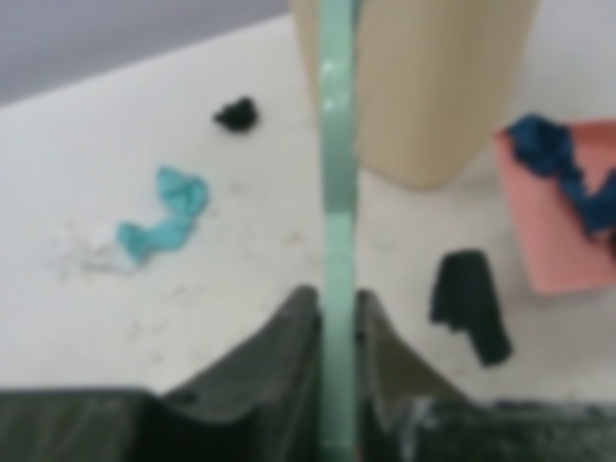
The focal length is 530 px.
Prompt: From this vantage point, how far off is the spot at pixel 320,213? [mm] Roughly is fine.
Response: 565 mm

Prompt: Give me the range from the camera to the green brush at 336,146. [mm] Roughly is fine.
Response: 126 mm

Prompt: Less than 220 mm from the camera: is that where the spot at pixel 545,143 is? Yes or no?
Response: no

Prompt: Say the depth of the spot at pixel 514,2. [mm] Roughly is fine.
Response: 395 mm

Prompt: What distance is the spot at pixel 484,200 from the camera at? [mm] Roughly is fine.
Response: 551 mm

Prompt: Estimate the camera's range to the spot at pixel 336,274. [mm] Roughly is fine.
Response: 121 mm

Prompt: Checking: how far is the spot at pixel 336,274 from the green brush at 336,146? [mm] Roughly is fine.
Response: 31 mm

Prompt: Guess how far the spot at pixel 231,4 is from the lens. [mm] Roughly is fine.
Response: 738 mm

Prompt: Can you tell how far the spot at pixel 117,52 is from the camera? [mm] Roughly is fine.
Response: 735 mm

